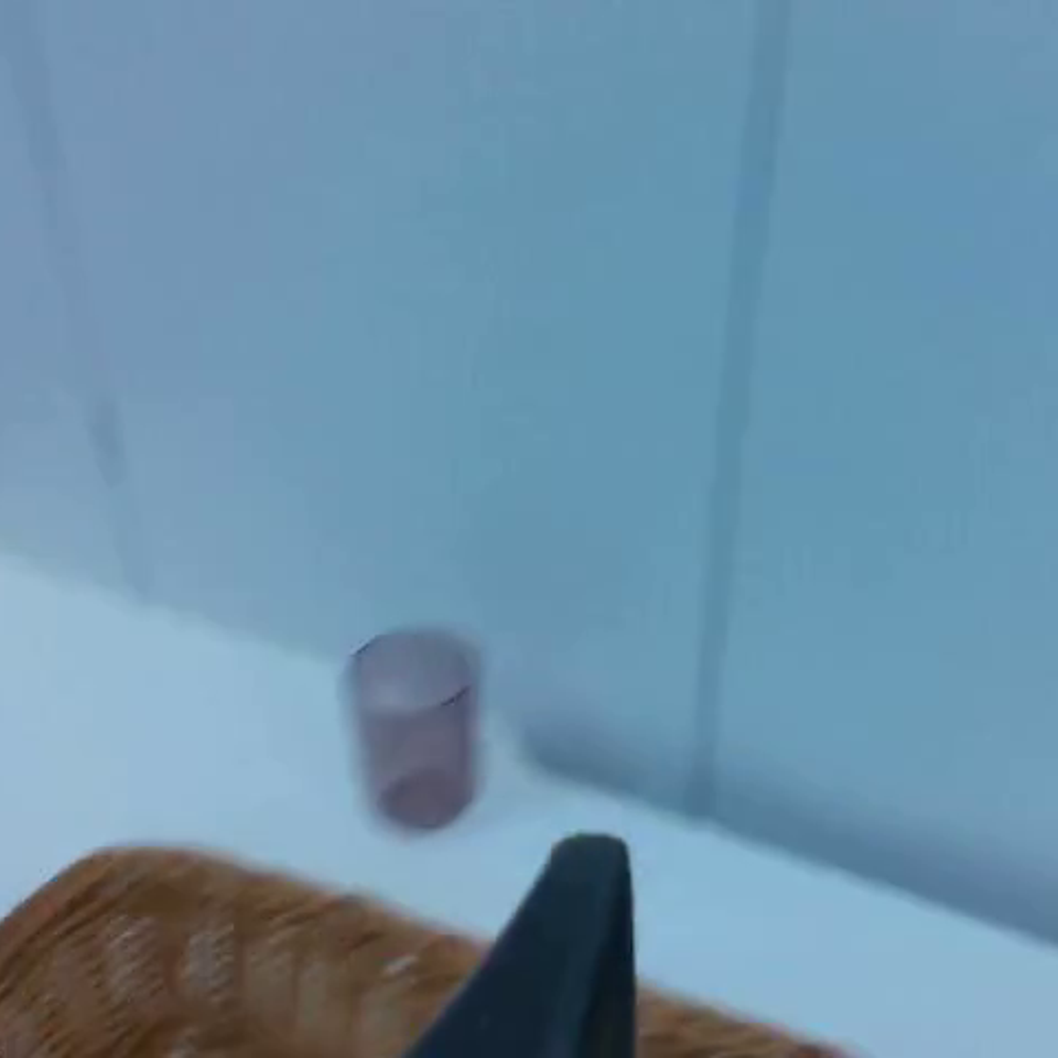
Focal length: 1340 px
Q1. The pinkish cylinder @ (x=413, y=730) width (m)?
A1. roughly 0.066 meters

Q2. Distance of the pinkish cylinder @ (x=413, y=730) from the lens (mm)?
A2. roughly 705 millimeters

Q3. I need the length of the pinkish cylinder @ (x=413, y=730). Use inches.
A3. roughly 4.4 inches

